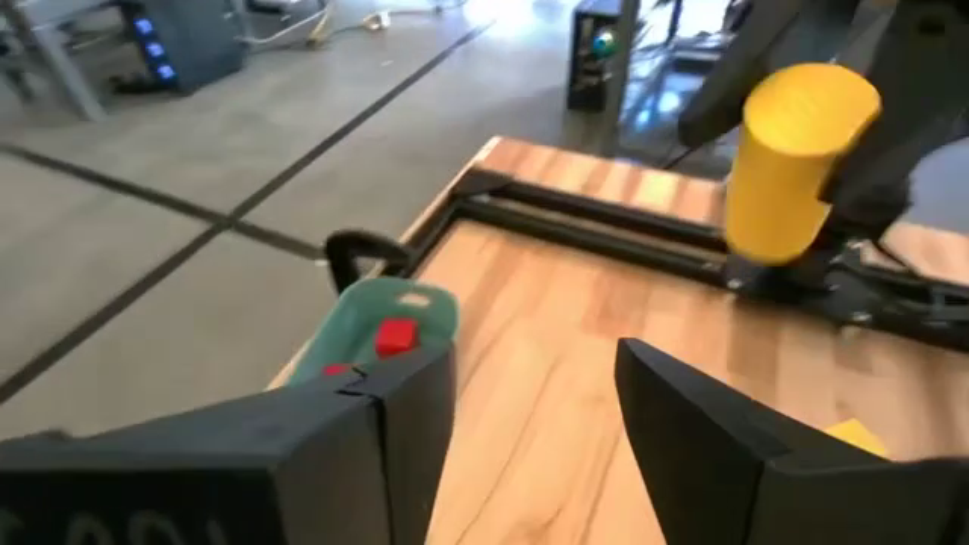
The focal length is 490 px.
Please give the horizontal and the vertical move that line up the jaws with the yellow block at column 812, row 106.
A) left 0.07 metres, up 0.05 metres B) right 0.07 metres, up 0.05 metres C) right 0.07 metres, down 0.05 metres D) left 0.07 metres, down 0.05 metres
B) right 0.07 metres, up 0.05 metres
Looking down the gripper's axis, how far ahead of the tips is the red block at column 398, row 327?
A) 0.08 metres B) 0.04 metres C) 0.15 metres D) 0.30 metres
D) 0.30 metres
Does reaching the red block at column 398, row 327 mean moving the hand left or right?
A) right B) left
B) left
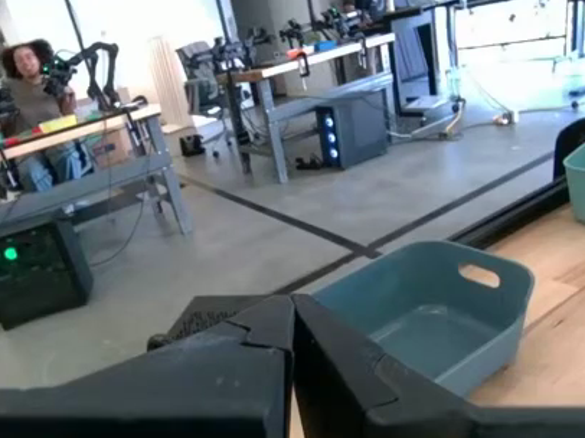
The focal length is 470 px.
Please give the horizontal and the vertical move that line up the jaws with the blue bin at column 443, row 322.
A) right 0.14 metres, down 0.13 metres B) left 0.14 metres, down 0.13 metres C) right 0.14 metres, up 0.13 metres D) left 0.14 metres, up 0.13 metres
A) right 0.14 metres, down 0.13 metres
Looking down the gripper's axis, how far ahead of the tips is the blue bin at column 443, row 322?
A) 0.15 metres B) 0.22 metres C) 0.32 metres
B) 0.22 metres
